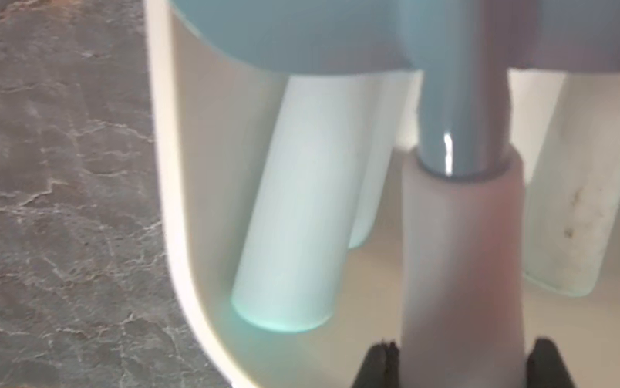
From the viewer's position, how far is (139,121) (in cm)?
21.3

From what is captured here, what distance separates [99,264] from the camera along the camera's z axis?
0.249 meters

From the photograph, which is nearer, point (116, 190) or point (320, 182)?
point (320, 182)

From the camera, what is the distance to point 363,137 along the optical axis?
13.1 cm

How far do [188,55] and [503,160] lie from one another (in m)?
0.076

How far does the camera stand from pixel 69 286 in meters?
0.261

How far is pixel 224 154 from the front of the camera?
0.134m

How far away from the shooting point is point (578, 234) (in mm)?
123

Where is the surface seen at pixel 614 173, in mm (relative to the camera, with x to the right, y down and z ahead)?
(76, -3, 118)

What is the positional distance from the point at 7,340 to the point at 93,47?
0.462ft

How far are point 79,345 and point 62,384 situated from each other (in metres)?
0.024

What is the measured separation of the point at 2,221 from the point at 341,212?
0.177 m

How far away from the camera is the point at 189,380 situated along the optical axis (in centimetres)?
26.0

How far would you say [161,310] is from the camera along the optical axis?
9.79 inches

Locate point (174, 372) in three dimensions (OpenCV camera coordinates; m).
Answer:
(-0.051, 0.066, 0.261)

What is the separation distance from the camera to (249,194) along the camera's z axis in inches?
5.62

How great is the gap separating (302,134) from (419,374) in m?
0.065

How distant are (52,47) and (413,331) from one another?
18.5cm

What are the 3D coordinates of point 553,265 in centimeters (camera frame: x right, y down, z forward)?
(6.2, 1.8, 12.8)
